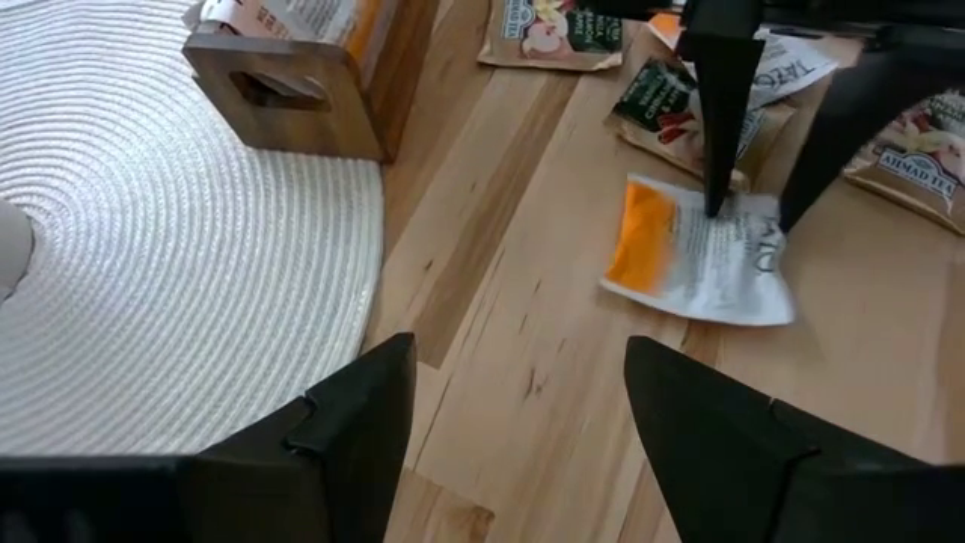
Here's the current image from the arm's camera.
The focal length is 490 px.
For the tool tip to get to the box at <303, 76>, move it 0.085 meters to the left, 0.064 meters up and 0.118 meters forward.
